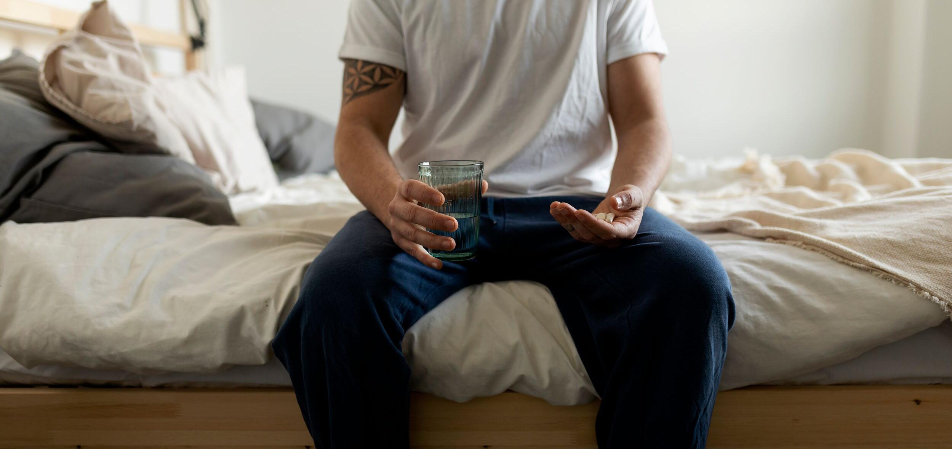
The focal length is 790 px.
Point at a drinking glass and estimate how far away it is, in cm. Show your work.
Pixel: (456, 202)
Edges: (451, 160), (463, 259)
Span in the image = sqrt((463 - 451)**2 + (259 - 160)**2) = 100 px
Real span ~ 12.0 cm
Distance = focal length * real span / span in the image = 790 * 12.0 / 100 = 94.8 cm
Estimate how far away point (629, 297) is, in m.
0.972
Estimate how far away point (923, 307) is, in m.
1.008
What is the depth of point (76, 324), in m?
1.049
